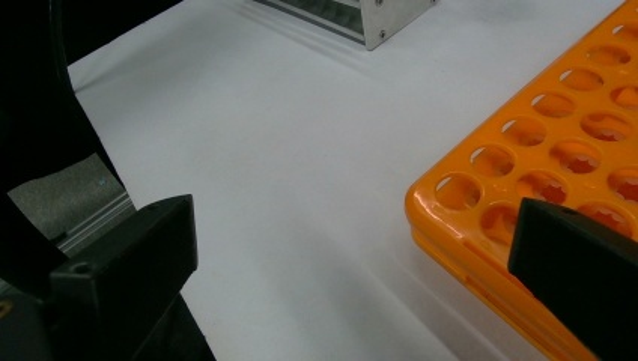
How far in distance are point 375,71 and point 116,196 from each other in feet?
4.296

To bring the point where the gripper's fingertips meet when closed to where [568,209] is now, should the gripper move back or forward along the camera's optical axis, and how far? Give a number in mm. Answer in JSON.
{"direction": "back", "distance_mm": 32}

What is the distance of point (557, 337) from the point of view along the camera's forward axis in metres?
0.106

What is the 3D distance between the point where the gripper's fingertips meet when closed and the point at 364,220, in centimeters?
8.9

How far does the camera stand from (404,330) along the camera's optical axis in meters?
0.157

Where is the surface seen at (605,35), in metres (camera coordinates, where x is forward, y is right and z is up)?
(0.171, 0.150, 0.076)

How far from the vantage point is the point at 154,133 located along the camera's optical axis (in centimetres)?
30.8

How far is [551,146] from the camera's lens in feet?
0.461

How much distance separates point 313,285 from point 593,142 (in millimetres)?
147

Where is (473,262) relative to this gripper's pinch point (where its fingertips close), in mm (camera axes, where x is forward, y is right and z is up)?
(11, 50, -25)

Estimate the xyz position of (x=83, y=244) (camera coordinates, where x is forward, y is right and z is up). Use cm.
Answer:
(116.3, -84.3, -23.0)

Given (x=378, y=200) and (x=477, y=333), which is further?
(x=378, y=200)

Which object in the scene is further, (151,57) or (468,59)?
(151,57)

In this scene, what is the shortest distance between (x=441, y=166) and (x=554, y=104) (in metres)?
0.065

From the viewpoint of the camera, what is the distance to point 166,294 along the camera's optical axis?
0.249 ft

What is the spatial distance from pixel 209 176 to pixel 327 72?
137 mm

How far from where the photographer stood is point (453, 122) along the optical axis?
0.224 meters

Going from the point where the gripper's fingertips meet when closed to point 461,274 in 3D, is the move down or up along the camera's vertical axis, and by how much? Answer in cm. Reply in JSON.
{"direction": "down", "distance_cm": 3.5}

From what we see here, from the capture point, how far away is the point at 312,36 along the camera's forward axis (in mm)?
338

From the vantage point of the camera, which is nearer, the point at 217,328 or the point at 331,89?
the point at 217,328

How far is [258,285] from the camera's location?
19.1 cm

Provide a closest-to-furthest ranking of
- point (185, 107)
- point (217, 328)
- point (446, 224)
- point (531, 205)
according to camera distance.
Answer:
point (531, 205)
point (446, 224)
point (217, 328)
point (185, 107)

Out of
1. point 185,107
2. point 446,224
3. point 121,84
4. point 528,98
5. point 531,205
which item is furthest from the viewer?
point 121,84

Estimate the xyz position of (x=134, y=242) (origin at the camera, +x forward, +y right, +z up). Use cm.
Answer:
(6.6, -3.7, -1.3)

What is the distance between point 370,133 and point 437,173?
0.098 meters

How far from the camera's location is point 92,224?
1210mm

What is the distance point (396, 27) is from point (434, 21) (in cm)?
3.5
